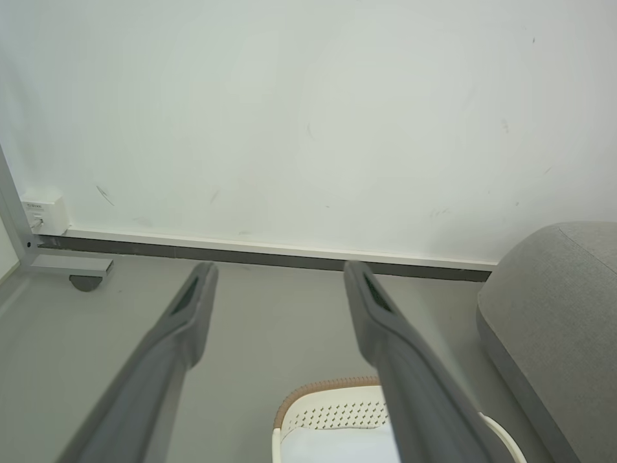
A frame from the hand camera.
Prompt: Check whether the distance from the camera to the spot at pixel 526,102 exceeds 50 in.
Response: Nope

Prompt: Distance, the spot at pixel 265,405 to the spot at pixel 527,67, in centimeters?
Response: 83.5 cm

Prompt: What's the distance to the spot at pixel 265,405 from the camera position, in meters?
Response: 0.540 m

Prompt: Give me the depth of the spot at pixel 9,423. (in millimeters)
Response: 419 mm

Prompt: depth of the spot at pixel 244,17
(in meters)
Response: 0.577 m

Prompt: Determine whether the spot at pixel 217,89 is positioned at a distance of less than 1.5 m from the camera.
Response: Yep

